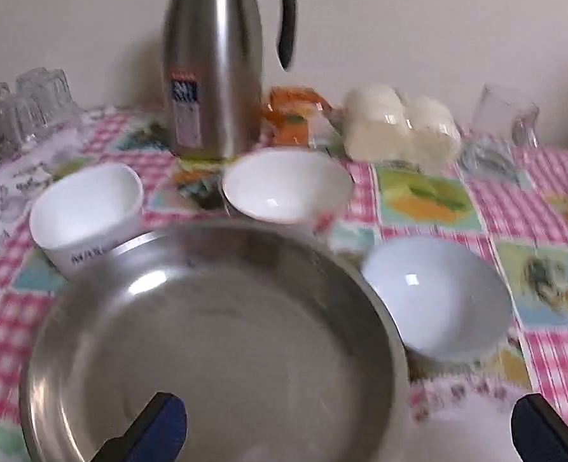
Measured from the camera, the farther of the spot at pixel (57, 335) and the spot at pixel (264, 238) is the spot at pixel (264, 238).
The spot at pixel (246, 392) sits 0.227 meters from the camera.
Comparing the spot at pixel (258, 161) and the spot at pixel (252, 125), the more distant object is the spot at pixel (252, 125).
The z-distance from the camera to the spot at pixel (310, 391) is 0.225 meters.
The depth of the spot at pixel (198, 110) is 0.438 meters.
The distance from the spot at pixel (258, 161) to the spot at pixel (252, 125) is 0.138 meters.
